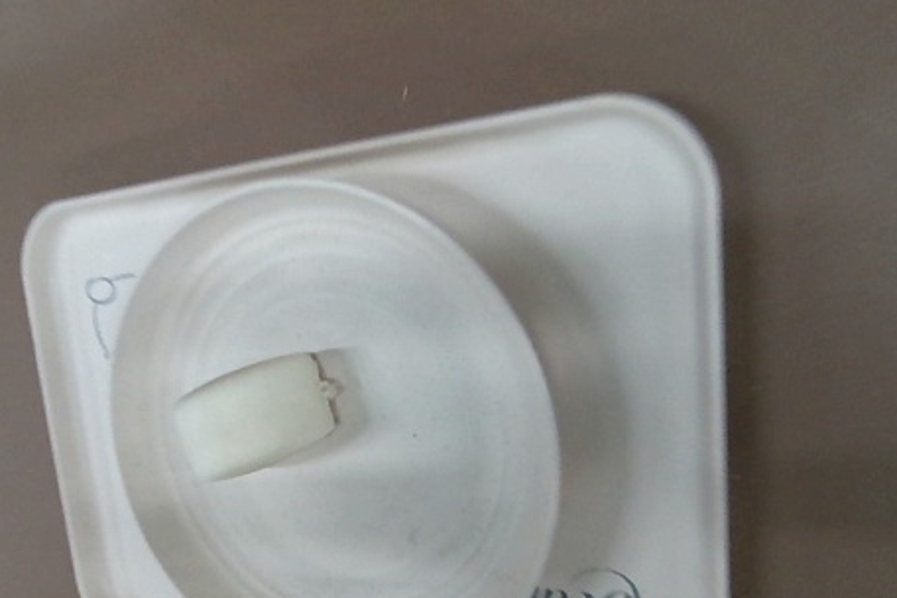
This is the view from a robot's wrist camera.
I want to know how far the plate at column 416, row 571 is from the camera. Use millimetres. ~301 millimetres
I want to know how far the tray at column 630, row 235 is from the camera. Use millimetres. ~238 millimetres
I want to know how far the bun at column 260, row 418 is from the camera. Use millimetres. ~293 millimetres
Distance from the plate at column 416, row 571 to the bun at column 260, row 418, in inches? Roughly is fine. ~3 inches
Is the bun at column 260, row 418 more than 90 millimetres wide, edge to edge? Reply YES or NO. NO
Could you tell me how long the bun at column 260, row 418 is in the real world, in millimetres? ~63 millimetres
